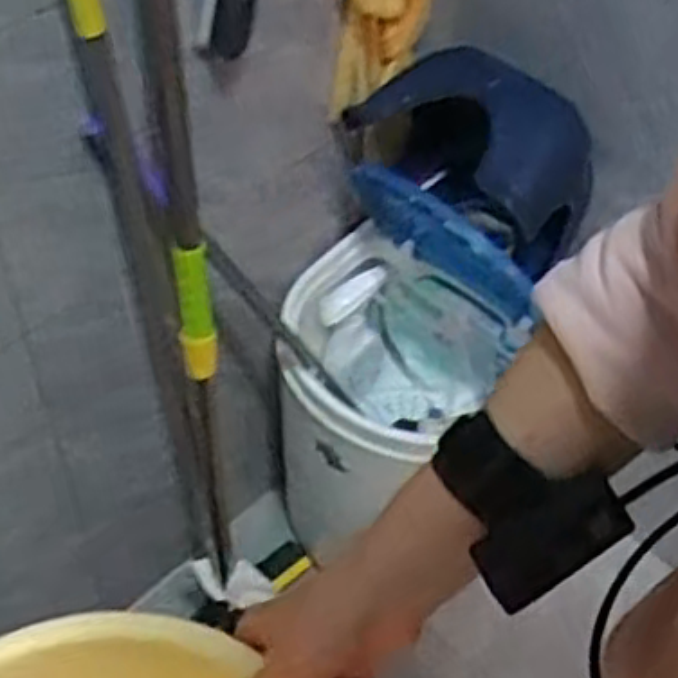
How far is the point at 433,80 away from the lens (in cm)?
122.3

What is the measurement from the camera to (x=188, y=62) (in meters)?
1.009

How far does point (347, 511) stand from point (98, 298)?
2.177 feet

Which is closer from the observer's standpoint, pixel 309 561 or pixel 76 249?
pixel 76 249

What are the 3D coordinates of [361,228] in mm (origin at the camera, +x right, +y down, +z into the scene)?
(29, -140, 1400)

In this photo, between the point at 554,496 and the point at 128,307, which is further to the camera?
the point at 128,307

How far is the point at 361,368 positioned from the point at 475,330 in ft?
0.897

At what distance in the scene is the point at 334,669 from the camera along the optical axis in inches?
21.38

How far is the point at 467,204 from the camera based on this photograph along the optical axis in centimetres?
142.5

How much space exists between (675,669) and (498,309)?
817mm

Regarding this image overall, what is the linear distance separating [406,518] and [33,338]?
0.637 metres

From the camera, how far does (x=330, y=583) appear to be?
0.548m

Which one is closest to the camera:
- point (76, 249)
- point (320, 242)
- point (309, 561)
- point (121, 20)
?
point (121, 20)

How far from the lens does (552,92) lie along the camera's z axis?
1.191 metres

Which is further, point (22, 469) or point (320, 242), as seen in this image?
point (320, 242)

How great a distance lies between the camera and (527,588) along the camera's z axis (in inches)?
19.31

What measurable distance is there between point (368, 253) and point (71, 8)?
0.609 m

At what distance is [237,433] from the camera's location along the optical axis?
4.863 feet

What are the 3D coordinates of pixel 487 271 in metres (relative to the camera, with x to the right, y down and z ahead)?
(0.168, -0.076, 1.245)

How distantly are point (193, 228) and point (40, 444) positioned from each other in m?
0.278

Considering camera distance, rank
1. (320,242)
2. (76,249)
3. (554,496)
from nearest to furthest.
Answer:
(554,496) < (76,249) < (320,242)

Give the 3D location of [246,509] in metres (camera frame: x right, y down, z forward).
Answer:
(-0.131, 0.241, 1.576)

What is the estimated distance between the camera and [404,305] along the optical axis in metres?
1.507
